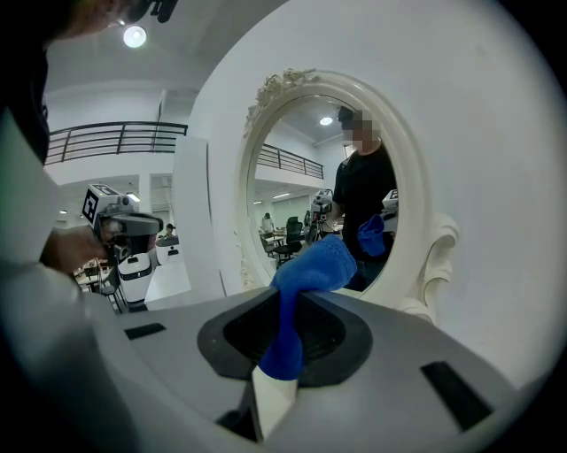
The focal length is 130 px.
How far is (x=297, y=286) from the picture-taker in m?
0.10

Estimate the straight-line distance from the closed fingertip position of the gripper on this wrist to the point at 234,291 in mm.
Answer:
893

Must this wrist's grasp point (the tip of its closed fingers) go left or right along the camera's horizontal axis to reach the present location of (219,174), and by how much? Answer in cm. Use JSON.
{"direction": "left", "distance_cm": 40.0}

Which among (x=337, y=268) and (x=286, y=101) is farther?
(x=286, y=101)

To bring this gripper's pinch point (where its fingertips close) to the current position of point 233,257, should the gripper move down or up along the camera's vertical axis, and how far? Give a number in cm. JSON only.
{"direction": "down", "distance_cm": 13.8}

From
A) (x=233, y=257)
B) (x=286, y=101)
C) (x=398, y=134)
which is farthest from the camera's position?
(x=233, y=257)

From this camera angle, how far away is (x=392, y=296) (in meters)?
0.17

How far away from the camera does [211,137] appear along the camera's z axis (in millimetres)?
816

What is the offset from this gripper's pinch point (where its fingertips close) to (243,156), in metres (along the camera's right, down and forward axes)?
(-0.144, -0.293, 0.319)

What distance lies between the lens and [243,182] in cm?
47.0

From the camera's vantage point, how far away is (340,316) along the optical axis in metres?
0.06

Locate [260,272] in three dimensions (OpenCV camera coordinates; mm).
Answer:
(-92, 166, 447)

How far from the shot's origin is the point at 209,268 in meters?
0.93

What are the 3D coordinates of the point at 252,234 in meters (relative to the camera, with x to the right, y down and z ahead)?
(-0.126, 0.036, 0.497)

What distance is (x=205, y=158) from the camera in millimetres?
911

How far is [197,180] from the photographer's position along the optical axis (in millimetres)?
875

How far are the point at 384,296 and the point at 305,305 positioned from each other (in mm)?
198

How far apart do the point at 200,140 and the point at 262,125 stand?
88.5cm

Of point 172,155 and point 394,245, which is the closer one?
point 394,245

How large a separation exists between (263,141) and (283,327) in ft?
1.62

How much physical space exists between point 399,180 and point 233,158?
62.9 cm

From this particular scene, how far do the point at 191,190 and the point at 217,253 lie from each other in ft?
1.69

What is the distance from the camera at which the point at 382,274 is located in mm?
206

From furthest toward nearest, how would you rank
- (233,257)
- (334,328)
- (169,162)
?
1. (169,162)
2. (233,257)
3. (334,328)

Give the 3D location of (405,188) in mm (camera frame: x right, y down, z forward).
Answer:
(173, -52, 152)

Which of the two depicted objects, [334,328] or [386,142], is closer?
[334,328]

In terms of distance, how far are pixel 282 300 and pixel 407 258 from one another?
0.19 m
